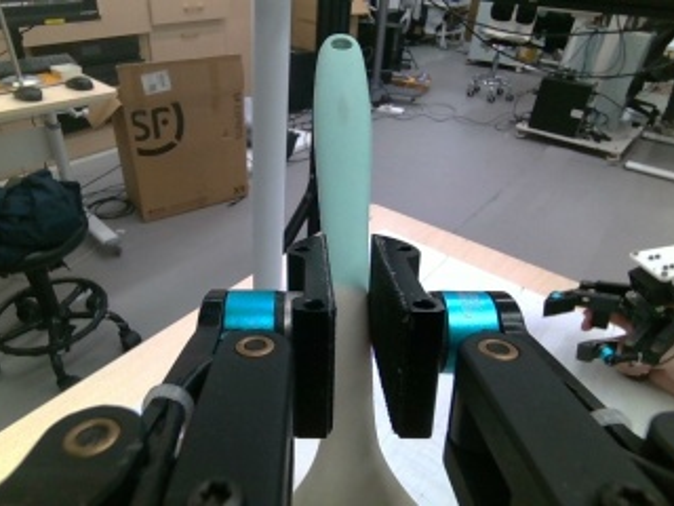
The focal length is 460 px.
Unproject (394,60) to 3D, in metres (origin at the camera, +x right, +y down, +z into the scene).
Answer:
(0.565, -1.906, 4.558)

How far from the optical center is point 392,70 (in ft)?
15.064

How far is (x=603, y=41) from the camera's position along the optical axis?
3226 mm

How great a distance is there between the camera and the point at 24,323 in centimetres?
140.1

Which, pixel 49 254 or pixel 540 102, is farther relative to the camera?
pixel 540 102

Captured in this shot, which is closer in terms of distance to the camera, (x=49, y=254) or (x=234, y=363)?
(x=234, y=363)

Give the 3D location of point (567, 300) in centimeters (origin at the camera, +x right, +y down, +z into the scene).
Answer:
(27.9, 5.8, 57.4)

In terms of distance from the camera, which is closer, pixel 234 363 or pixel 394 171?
pixel 234 363

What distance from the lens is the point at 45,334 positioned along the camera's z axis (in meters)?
1.391

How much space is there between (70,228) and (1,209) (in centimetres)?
15.3

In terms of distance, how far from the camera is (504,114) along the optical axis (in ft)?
13.111

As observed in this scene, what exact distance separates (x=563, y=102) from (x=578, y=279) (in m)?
1.789

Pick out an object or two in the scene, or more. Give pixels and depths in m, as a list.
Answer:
- mint-green spatula (342,157): 0.116 m

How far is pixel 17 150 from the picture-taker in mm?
1697

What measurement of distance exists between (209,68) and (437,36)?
4755 millimetres

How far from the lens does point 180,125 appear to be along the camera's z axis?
190.5cm

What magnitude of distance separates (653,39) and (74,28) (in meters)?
3.561

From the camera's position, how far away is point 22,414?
1192 millimetres
